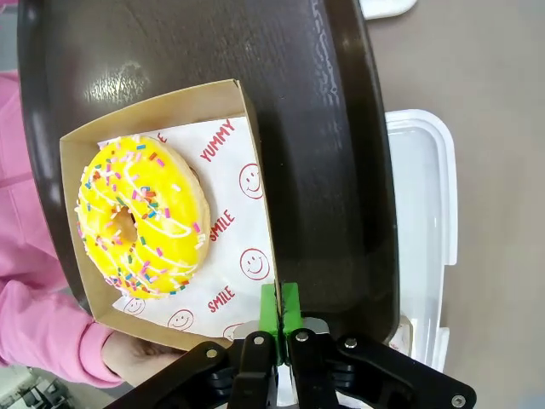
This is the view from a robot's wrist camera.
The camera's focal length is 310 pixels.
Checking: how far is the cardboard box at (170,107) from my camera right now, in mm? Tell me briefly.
Roughly 140 millimetres from the viewpoint.
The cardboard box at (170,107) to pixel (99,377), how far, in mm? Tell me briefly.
About 281 millimetres.
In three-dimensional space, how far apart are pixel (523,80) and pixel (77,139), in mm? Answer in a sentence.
It's about 436 millimetres.
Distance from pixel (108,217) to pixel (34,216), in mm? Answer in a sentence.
That's roughly 334 millimetres.
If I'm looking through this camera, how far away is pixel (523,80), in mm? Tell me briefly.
245 millimetres or so.
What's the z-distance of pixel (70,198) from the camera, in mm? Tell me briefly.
About 177 millimetres from the camera.
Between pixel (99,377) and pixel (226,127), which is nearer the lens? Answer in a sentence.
That's pixel (226,127).
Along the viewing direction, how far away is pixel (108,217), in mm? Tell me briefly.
Depth: 156 millimetres.
